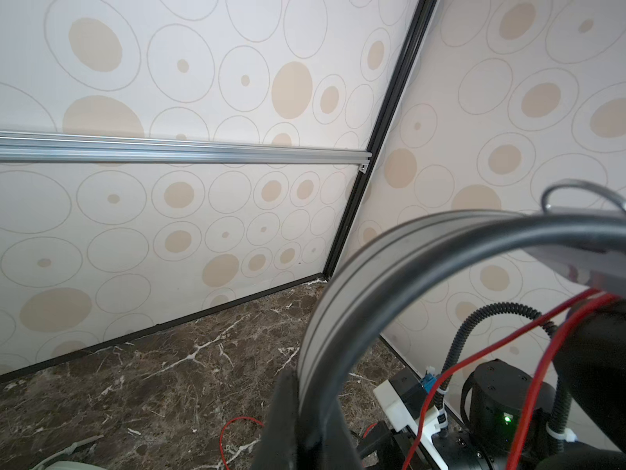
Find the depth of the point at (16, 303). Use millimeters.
Around 451mm.
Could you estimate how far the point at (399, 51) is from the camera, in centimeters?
Around 69.0cm.
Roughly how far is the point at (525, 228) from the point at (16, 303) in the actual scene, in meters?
Around 0.710m.
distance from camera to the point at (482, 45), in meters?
Around 0.583m.
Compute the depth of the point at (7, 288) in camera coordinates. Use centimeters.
Around 43.2cm.
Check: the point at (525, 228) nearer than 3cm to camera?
Nope.
